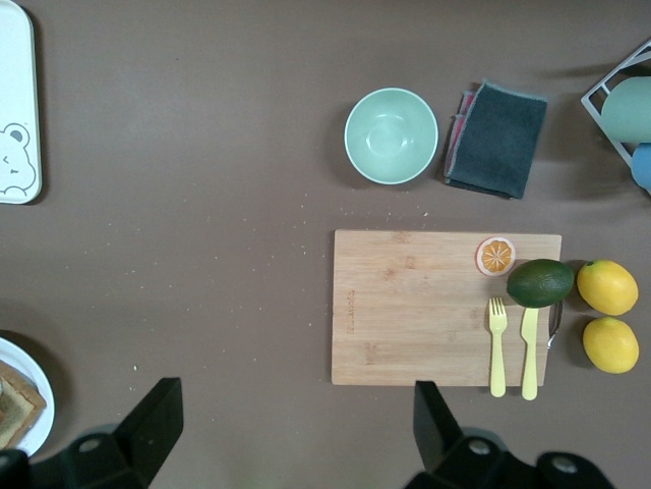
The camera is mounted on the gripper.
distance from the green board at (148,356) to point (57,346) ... not in the image
cutting board pixel ... (407,305)
